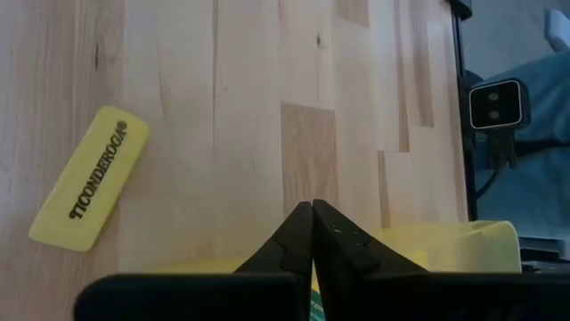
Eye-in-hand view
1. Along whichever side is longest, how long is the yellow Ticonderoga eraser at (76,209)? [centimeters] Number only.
5.9
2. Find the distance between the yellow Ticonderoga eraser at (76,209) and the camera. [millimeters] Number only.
111
